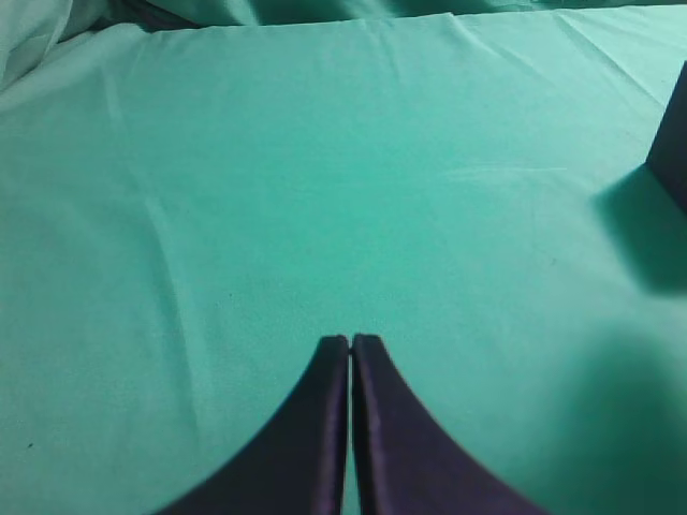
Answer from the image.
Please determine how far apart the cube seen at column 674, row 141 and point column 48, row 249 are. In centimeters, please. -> approx. 41.3 cm
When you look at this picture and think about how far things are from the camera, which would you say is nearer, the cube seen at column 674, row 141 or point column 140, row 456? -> point column 140, row 456
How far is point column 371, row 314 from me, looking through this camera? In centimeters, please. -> approx. 29.4 cm
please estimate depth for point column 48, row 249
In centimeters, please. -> approx. 34.5 cm
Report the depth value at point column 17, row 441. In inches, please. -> approx. 10.0 in
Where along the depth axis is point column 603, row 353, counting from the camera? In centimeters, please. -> approx. 26.7 cm
